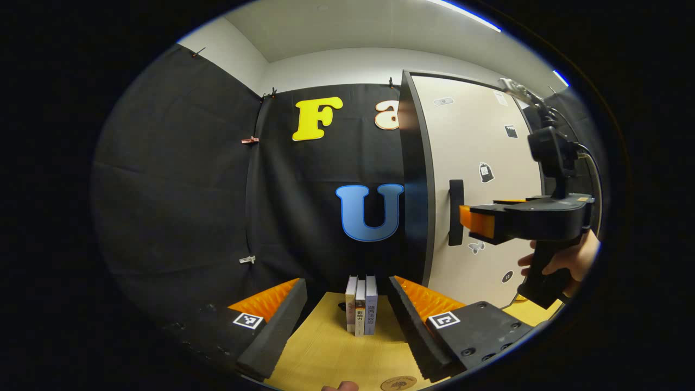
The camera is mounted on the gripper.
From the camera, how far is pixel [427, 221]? 33 cm
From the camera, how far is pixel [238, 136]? 73 cm
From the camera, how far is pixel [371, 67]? 86 cm
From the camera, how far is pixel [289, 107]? 87 cm
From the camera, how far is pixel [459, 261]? 31 cm
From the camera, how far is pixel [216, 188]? 62 cm
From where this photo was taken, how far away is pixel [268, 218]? 85 cm
